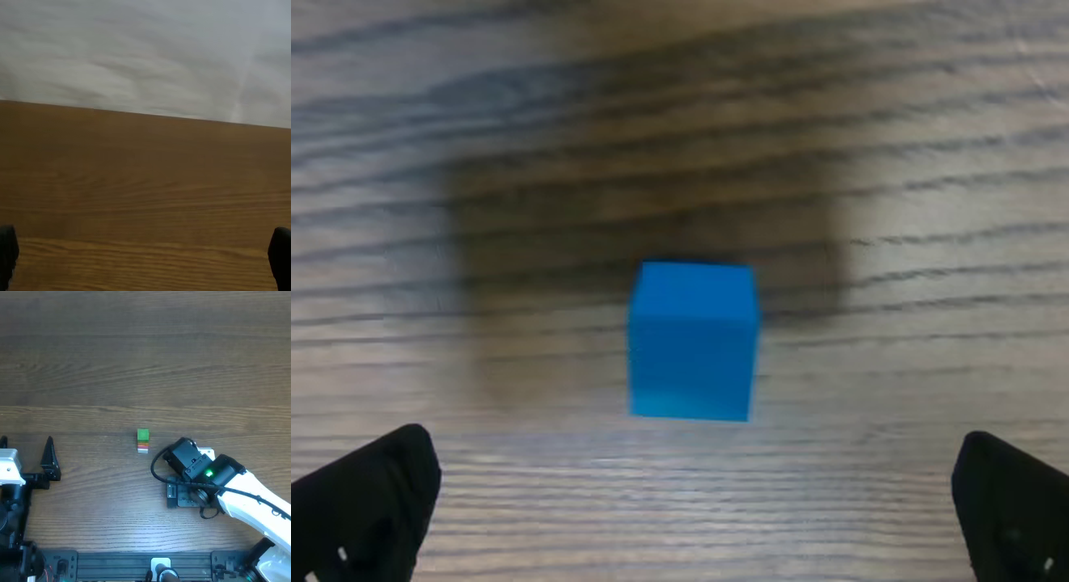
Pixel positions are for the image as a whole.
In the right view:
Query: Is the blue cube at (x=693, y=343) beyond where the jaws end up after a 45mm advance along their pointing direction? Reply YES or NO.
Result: NO.
